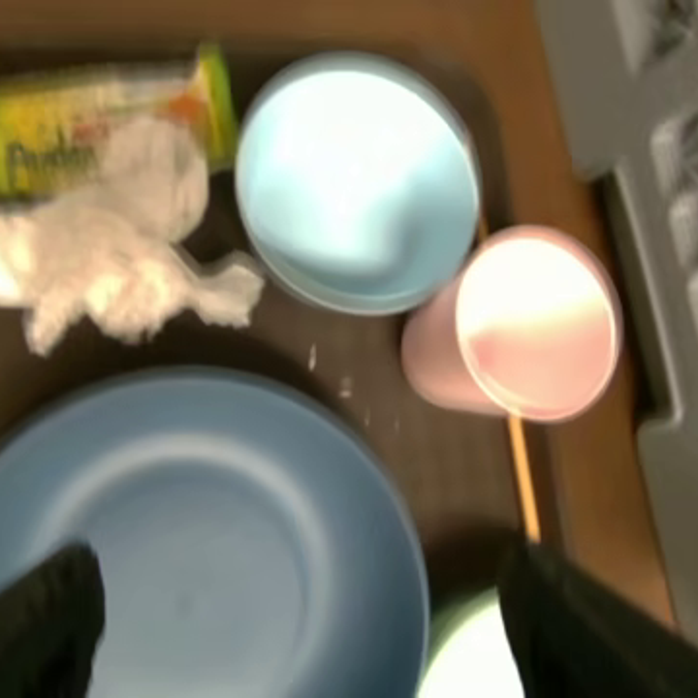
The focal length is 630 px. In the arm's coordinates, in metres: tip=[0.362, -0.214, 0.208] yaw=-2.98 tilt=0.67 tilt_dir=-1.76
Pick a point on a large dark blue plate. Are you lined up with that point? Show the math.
Large dark blue plate: at (225, 495)
Where the gripper would land if lowered vertically: (177, 494)
Gap right in the picture ≈ 0.023 m
Gap up in the picture ≈ -0.001 m
Picture right, in the arm's axes = (cos(yaw), sin(yaw)) = (cos(-2.98), sin(-2.98)) = (-0.987, -0.161)
Picture up, in the arm's axes = (-sin(yaw), cos(yaw)) = (0.161, -0.987)
Move = gap right * picture right + gap up * picture up = 0.023 * (-0.987, -0.161) + (-0.001) * (0.161, -0.987) = (-0.023, -0.003) m
Goal = tip + move = (0.362, -0.214) + (-0.023, -0.003) = (0.339, -0.217) m
Distance to move = sqrt((-0.023)^2 + (-0.003)^2) = 0.023 m
Lined up (within 0.02 m)? 0.023 >= 0.02, so no
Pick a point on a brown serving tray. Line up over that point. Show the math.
Brown serving tray: at (441, 448)
Where the gripper would land if lowered vertically: (177, 494)
Gap right in the picture ≈ 0.137 m
Gap up in the picture ≈ 0.023 m
Picture right, in the arm's axes = (cos(yaw), sin(yaw)) = (cos(-2.98), sin(-2.98)) = (-0.987, -0.161)
Picture up, in the arm's axes = (-sin(yaw), cos(yaw)) = (0.161, -0.987)
Move = gap right * picture right + gap up * picture up = 0.137 * (-0.987, -0.161) + 0.023 * (0.161, -0.987) = (-0.132, -0.045) m
Goal = tip + move = (0.362, -0.214) + (-0.132, -0.045) = (0.230, -0.259) m
Distance to move = sqrt((-0.132)^2 + (-0.045)^2) = 0.139 m
Lined up to begin with (within 0.02 m)? 0.139 >= 0.02, so no
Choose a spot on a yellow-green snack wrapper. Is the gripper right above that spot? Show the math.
Yellow-green snack wrapper: at (31, 119)
Where the gripper would land if lowered vertically: (177, 494)
Gap right in the picture ≈ -0.075 m
Gap up in the picture ≈ 0.172 m
Picture right, in the arm's axes = (cos(yaw), sin(yaw)) = (cos(-2.98), sin(-2.98)) = (-0.987, -0.161)
Picture up, in the arm's axes = (-sin(yaw), cos(yaw)) = (0.161, -0.987)
Move = gap right * picture right + gap up * picture up = -0.075 * (-0.987, -0.161) + 0.172 * (0.161, -0.987) = (0.102, -0.158) m
Goal = tip + move = (0.362, -0.214) + (0.102, -0.158) = (0.464, -0.372) m
Distance to move = sqrt(0.102^2 + (-0.158)^2) = 0.188 m
Lined up (within 0.02 m)? 0.188 >= 0.02, so no
